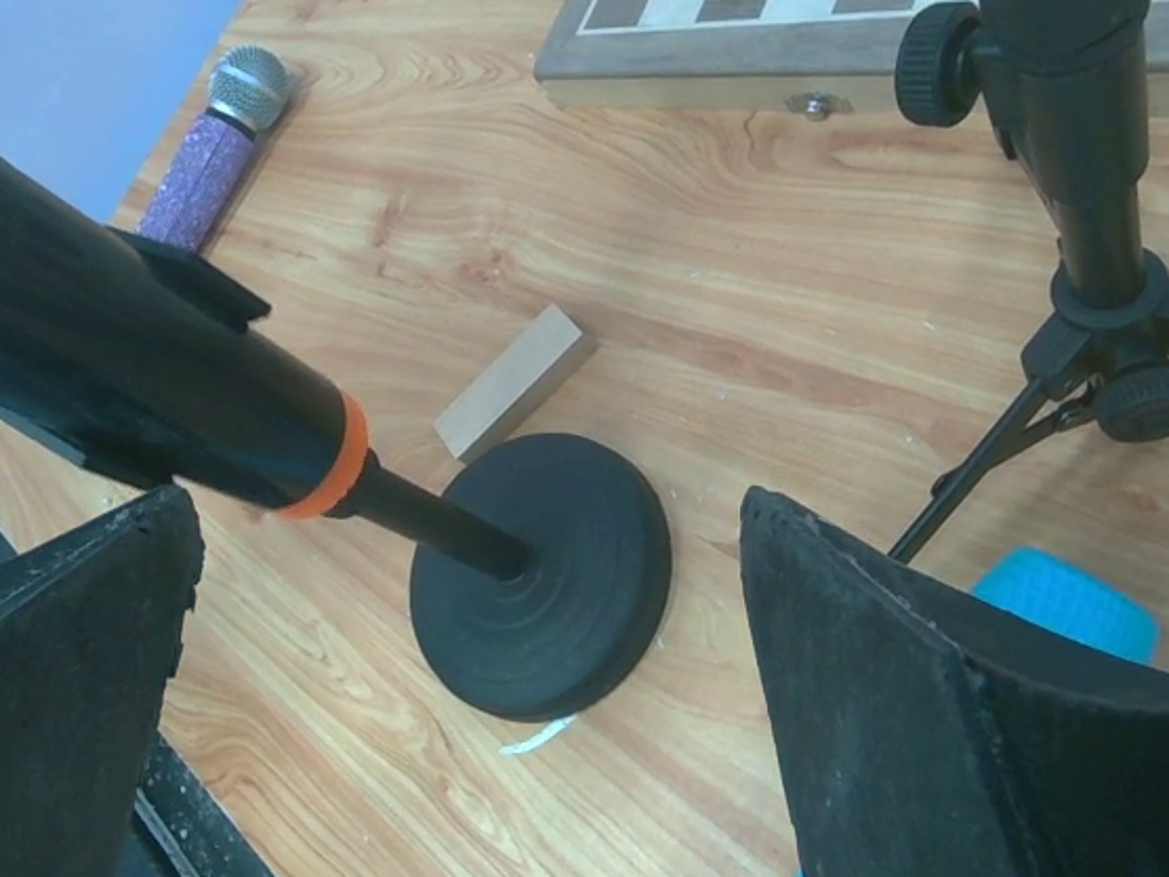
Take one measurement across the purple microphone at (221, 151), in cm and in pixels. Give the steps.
Physical size ≈ 4.2 cm
Opposite edges: (188, 135), (249, 165)
Size in pixels = √((249 - 188)² + (165 - 135)²) = 68 px
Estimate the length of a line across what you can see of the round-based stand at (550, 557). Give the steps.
Physical size ≈ 10.5 cm
Opposite edges: (484, 709), (600, 447)
Size in pixels = √((600 - 484)² + (709 - 447)²) = 287 px
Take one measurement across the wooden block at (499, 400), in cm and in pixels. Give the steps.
Physical size ≈ 7.5 cm
Opposite edges: (450, 450), (575, 325)
Size in pixels = √((575 - 450)² + (450 - 325)²) = 177 px
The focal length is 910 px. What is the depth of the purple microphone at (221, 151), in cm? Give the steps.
Distance from the camera = focal length × physical size / size in pixels = 910 × 4.2 / 68 = 56.2 cm
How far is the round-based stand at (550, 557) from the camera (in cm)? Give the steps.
Distance from the camera = focal length × physical size / size in pixels = 910 × 10.5 / 287 = 33.3 cm
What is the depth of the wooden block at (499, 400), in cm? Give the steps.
Distance from the camera = focal length × physical size / size in pixels = 910 × 7.5 / 177 = 38.6 cm
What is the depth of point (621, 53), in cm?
40.7
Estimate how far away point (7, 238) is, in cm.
13.1
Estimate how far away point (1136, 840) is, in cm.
5.5
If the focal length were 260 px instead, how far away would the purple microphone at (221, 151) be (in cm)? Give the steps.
Distance from the camera = focal length × physical size / size in pixels = 260 × 4.2 / 68 = 16.1 cm
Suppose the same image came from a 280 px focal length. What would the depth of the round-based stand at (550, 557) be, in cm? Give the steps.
Distance from the camera = focal length × physical size / size in pixels = 280 × 10.5 / 287 = 10.2 cm
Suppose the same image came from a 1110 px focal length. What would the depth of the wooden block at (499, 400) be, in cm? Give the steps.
Distance from the camera = focal length × physical size / size in pixels = 1110 × 7.5 / 177 = 47.0 cm
